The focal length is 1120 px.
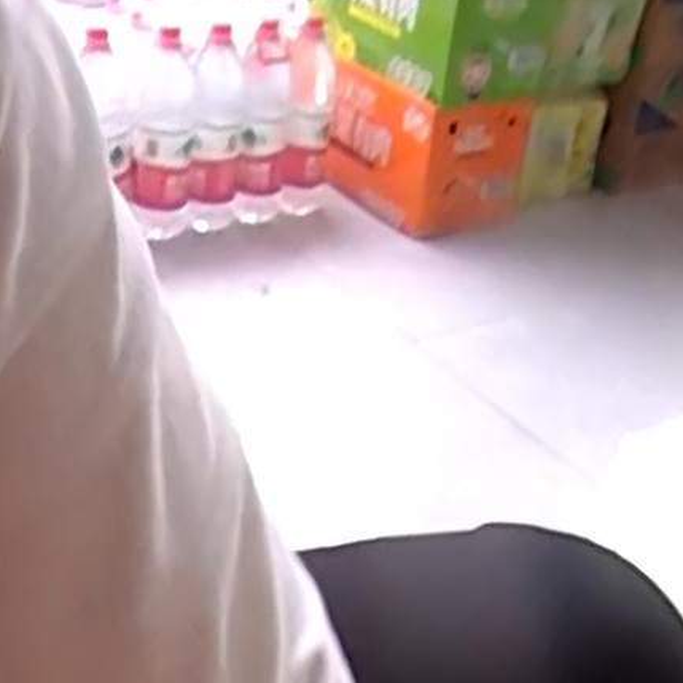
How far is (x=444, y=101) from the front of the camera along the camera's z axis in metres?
1.55

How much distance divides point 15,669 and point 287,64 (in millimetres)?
1387

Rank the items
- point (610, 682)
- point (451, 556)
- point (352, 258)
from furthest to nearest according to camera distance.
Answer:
point (352, 258), point (451, 556), point (610, 682)

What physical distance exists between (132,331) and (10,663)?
3.18 inches

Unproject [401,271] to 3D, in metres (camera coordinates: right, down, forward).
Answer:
(0.090, -0.104, 1.661)

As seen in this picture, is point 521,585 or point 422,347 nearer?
point 521,585

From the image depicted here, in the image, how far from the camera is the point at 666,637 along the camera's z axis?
1.461 feet

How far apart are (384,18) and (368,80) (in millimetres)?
121

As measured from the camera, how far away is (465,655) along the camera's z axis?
19.67 inches

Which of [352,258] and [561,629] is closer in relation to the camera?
[561,629]

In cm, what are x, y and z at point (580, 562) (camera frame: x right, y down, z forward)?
(9.9, 9.1, 47.3)

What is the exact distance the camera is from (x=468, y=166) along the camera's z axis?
167.2 cm

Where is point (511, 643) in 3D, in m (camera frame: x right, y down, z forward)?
(0.073, 0.129, 0.488)

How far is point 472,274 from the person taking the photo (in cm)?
170.6

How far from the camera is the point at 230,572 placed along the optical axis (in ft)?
0.92

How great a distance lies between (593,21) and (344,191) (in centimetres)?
45.0

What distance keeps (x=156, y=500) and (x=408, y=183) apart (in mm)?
1433

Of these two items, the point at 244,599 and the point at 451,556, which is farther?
the point at 451,556

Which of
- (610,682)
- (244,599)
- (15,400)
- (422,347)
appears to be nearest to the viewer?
(15,400)

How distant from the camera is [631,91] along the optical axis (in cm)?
177.3

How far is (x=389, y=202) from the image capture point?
1.69 metres

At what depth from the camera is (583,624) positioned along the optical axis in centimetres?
46.5
